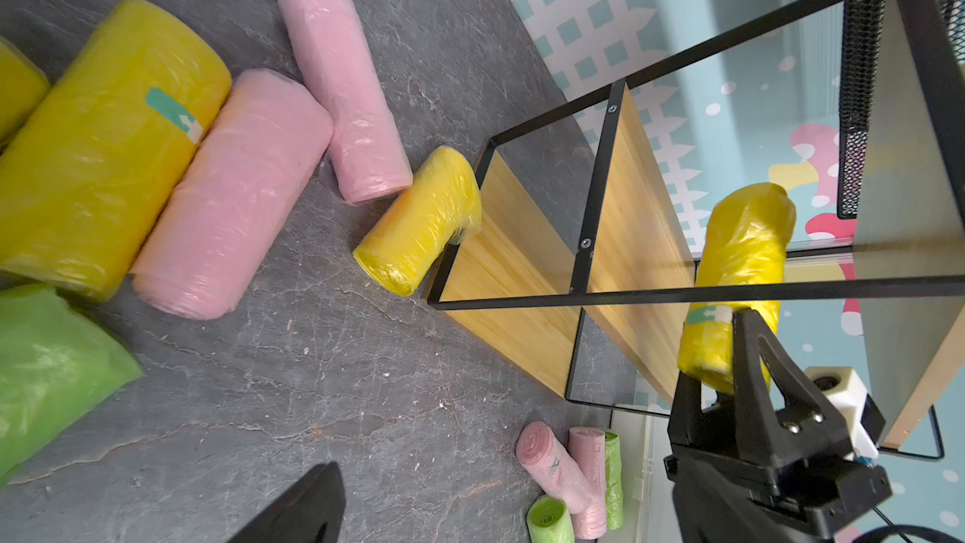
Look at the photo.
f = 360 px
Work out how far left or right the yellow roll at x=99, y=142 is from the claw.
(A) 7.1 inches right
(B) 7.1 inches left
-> B
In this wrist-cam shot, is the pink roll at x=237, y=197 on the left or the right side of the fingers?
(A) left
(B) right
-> A
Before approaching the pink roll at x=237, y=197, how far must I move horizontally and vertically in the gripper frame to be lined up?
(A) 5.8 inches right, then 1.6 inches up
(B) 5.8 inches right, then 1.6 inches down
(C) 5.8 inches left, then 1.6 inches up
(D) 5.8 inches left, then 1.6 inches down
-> C
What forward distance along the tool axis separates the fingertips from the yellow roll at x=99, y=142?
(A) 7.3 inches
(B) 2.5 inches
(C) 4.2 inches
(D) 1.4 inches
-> C
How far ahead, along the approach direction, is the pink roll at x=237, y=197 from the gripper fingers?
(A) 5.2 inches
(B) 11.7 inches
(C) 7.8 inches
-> A
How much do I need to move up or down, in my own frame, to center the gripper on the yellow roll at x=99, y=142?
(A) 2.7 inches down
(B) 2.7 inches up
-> B
